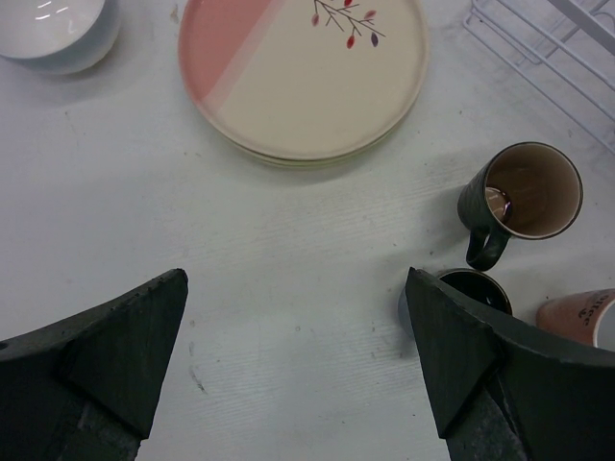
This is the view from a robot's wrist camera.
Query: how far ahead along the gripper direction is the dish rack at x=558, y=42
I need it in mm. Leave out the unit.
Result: 238
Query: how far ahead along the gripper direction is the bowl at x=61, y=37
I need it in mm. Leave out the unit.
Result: 258
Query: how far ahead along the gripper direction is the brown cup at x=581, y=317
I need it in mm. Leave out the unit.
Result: 43
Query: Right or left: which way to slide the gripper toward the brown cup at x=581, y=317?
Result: right
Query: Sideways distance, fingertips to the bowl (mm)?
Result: 207 left
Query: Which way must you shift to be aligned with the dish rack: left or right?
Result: right
